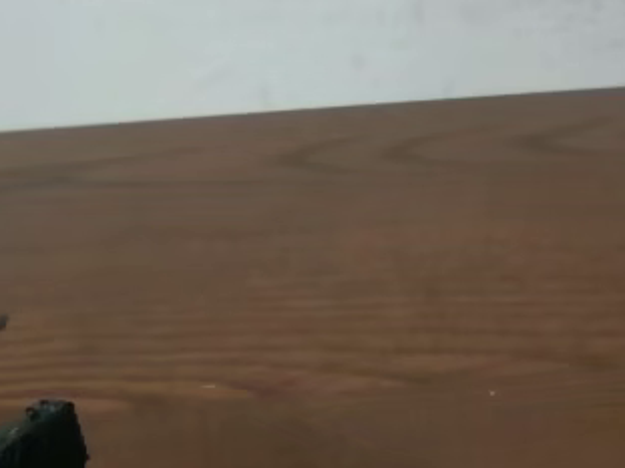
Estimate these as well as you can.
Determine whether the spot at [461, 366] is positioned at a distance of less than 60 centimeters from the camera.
yep

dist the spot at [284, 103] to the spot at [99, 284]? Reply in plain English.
roughly 25.8 centimeters

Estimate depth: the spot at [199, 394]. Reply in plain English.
About 33.5 centimeters from the camera.

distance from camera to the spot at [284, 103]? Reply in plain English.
It's 60.2 centimeters away.

